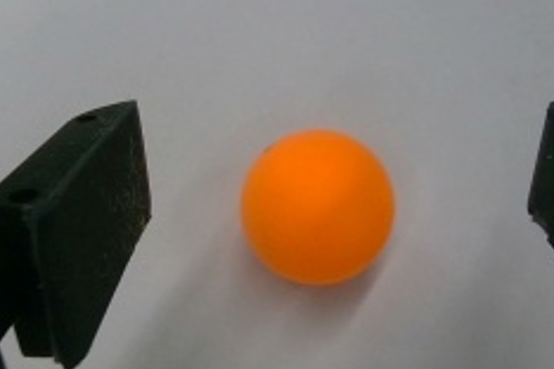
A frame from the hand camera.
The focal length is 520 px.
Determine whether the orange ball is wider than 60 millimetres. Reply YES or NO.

NO.

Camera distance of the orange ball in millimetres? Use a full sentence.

The orange ball has a depth from the camera of 117 millimetres.

